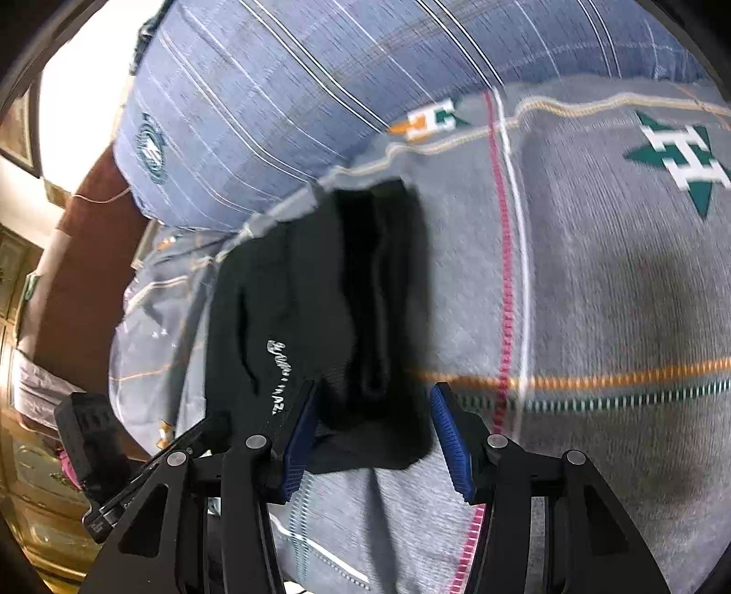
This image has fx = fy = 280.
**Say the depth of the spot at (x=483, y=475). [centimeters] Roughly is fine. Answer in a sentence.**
The spot at (x=483, y=475) has a depth from the camera of 7 cm.

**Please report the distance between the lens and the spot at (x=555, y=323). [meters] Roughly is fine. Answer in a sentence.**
The z-distance from the camera to the spot at (x=555, y=323) is 0.11 m.

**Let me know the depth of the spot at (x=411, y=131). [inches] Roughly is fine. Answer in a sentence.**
In camera coordinates, the spot at (x=411, y=131) has a depth of 10 in.

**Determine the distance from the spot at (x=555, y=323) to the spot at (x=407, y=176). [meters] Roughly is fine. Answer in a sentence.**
Going straight from the spot at (x=555, y=323) to the spot at (x=407, y=176) covers 0.17 m.

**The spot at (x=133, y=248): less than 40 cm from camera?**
No.

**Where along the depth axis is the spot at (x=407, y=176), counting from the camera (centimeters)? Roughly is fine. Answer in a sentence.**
In this image, the depth of the spot at (x=407, y=176) is roughly 21 cm.

